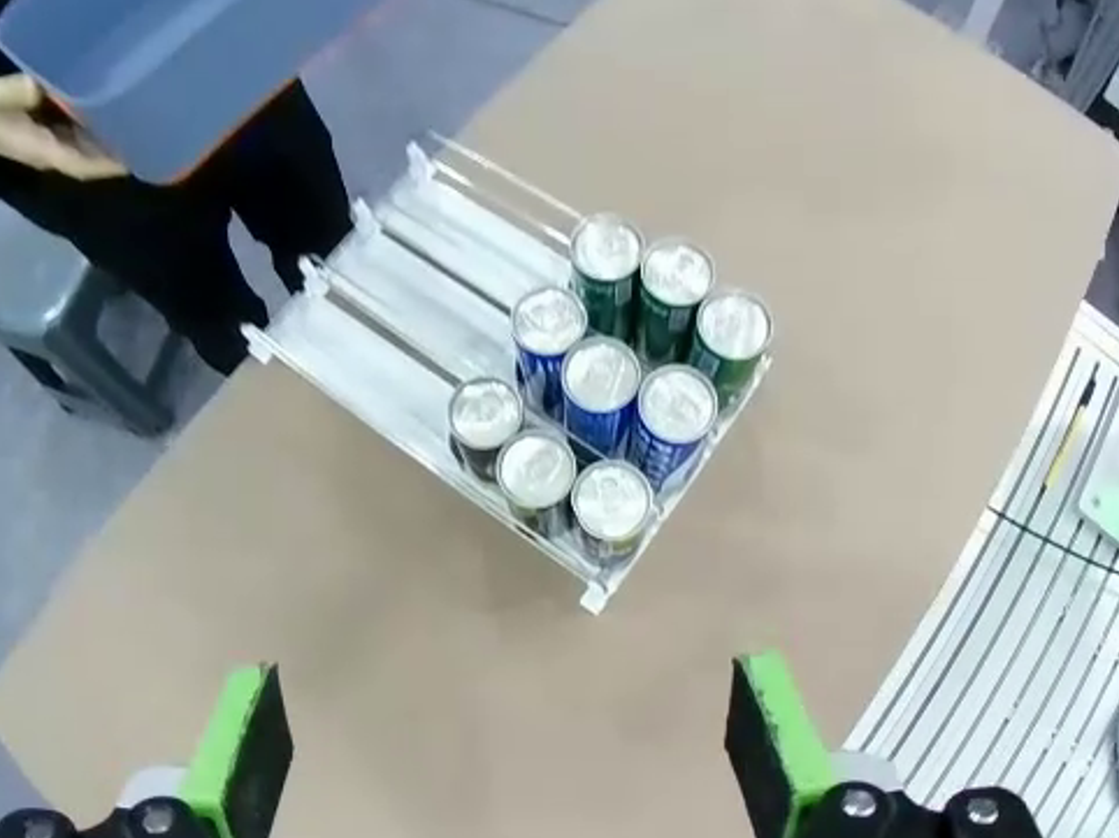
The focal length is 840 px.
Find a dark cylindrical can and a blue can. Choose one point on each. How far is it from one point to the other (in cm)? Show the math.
Dark cylindrical can: pixel (602, 367), depth ≈ 54.0 cm
Blue can: pixel (549, 321), depth ≈ 55.6 cm
Offset in the image plane ≈ 4.7 cm
Depth offset = 55.6 - 54.0 = 1.6 cm
Distance = sqrt(offset in the image plane^2 + depth offset^2) = sqrt(4.7^2 + 1.6^2) = 5.0 cm
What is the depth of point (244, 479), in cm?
68.8
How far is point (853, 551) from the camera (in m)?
0.62
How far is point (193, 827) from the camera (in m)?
0.10
